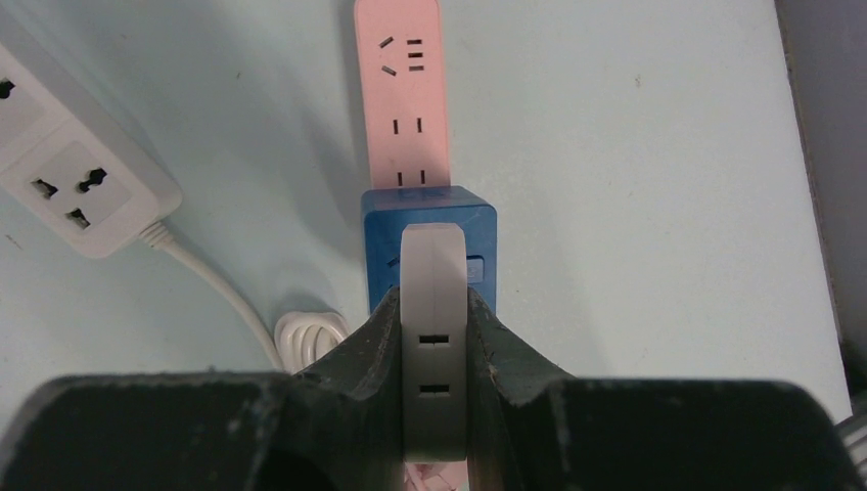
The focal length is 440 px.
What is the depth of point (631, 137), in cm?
29.5
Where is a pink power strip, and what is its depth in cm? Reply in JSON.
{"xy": [399, 31], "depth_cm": 22.7}
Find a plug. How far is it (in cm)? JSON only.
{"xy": [82, 176], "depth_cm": 21.1}
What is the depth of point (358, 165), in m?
0.264
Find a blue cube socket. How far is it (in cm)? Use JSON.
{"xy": [396, 209], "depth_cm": 19.2}
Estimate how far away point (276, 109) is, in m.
0.248
